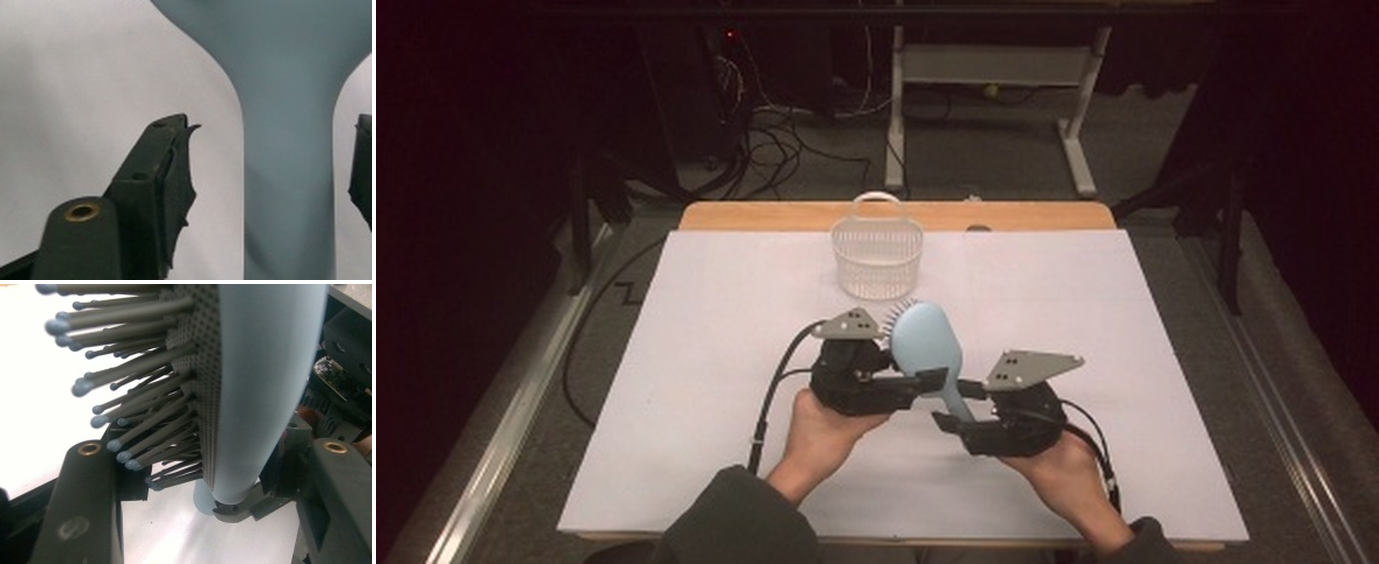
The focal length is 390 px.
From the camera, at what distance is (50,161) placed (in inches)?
9.10

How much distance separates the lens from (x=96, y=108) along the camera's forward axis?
249mm

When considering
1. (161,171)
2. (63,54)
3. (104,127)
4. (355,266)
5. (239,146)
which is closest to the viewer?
(161,171)

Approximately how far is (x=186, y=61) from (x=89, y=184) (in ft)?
0.33

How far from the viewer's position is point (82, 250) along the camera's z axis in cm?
6.6

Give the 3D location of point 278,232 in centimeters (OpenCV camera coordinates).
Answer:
(2.0, 2.0, 8.4)

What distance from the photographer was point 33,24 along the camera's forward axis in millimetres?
306

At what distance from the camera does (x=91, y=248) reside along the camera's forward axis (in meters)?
0.07

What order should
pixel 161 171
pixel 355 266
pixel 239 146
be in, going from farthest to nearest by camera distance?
pixel 239 146 → pixel 355 266 → pixel 161 171

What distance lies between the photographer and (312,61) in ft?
0.23

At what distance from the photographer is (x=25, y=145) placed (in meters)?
0.24

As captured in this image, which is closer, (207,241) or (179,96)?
(207,241)

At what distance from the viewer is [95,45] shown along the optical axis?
0.28m

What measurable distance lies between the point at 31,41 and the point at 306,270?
0.886 ft

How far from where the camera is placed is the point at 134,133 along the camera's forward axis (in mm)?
233

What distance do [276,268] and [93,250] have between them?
4.2 centimetres

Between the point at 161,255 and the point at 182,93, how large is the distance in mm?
171

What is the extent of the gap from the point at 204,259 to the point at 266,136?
0.12m

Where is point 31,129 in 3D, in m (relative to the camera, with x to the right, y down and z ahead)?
(-0.092, -0.007, 0.247)

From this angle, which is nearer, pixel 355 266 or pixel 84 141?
pixel 355 266

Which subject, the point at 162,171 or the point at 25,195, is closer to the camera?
the point at 162,171

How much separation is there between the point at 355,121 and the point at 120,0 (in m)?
0.20

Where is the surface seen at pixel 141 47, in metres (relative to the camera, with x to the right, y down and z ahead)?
(-0.030, -0.064, 0.274)
